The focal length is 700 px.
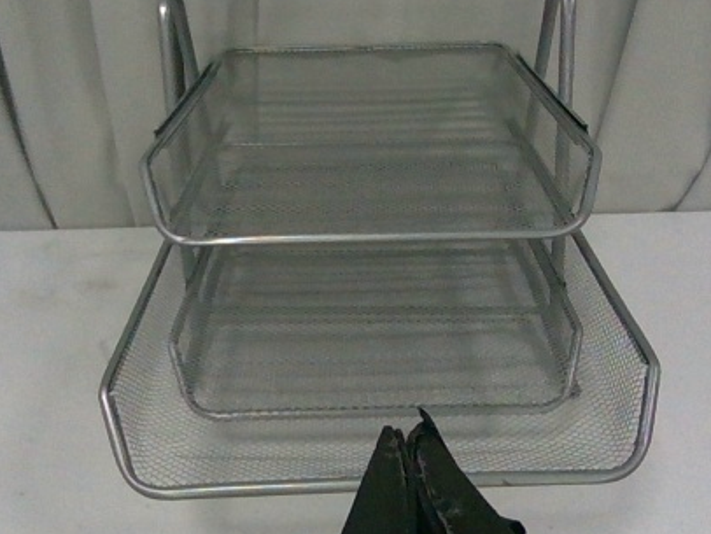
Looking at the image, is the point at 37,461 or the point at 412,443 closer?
the point at 412,443

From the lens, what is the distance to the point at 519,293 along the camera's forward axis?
0.624 m

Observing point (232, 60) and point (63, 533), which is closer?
point (63, 533)

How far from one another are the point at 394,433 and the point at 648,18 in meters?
0.648

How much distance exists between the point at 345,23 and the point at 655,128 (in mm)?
319

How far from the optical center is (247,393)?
50.6 centimetres

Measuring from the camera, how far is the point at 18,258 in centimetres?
67.2

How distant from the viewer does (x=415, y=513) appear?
0.259 ft

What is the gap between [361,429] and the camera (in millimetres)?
476

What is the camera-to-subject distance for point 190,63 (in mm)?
555

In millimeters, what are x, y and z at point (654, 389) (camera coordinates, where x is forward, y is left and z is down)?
(316, -133, 55)

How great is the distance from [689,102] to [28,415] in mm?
640

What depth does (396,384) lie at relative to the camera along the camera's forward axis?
518mm

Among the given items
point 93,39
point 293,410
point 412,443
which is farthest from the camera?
point 93,39

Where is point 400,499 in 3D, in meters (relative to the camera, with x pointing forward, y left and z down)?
(0.080, -0.005, 0.027)

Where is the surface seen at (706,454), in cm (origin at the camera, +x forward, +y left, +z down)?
(46.0, -22.8, 12.2)

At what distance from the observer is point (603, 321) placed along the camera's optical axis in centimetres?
38.1

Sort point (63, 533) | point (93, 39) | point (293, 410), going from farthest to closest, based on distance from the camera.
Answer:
1. point (93, 39)
2. point (293, 410)
3. point (63, 533)

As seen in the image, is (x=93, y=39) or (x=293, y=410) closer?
(x=293, y=410)

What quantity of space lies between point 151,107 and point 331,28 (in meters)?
0.183

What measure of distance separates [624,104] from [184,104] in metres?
0.428

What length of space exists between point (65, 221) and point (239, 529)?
447mm

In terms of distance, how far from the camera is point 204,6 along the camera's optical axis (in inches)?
24.48
